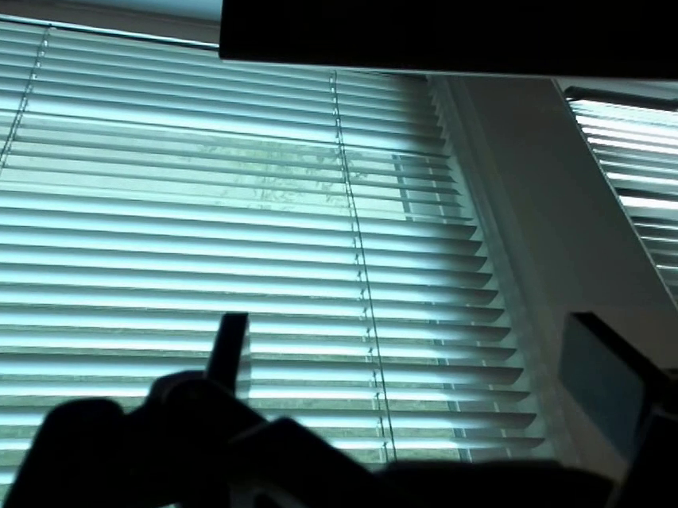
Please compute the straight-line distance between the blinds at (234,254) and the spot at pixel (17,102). I'd say 27 cm.
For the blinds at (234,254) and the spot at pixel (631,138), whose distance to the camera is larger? the spot at pixel (631,138)
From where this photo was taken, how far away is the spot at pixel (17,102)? Approximately 55 cm.
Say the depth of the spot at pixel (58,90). Around 57 cm.
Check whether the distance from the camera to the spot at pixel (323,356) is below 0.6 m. Yes.
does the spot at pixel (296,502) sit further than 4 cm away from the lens Yes.
